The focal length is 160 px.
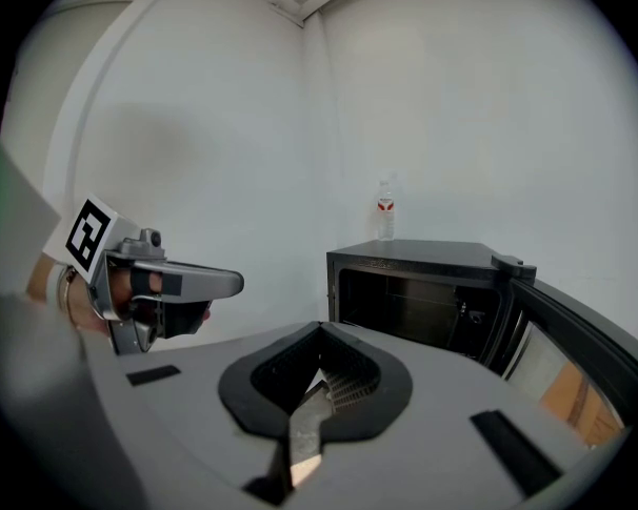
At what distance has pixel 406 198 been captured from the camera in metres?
0.526

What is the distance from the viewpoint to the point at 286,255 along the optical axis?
2.277 ft

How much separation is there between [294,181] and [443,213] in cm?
61.9

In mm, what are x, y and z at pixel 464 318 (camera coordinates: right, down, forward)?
(294, 132, 242)

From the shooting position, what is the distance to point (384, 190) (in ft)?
1.701

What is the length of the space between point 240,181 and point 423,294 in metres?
0.779

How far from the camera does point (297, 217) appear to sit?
714 mm

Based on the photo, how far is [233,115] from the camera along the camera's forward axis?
435 millimetres

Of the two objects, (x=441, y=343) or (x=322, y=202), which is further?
(x=322, y=202)

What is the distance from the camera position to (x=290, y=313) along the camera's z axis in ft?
2.412

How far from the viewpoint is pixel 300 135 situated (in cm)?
66.3

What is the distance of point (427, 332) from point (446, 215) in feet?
1.447

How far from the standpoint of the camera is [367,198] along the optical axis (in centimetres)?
63.1

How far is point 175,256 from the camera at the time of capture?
38.8 cm

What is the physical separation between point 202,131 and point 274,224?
0.435 m

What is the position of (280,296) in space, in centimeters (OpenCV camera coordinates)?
(-17.1, 18.3, 68.9)

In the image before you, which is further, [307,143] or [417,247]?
[307,143]

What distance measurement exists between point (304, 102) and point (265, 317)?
3.587 feet

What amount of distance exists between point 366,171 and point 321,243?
38.5 centimetres

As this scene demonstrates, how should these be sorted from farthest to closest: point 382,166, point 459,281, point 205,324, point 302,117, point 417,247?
1. point 302,117
2. point 382,166
3. point 205,324
4. point 417,247
5. point 459,281

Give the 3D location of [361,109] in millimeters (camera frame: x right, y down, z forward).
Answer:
(187, -647, 540)

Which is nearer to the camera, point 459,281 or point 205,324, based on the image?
point 459,281

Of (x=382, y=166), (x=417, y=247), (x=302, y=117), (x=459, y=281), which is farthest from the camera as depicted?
(x=302, y=117)
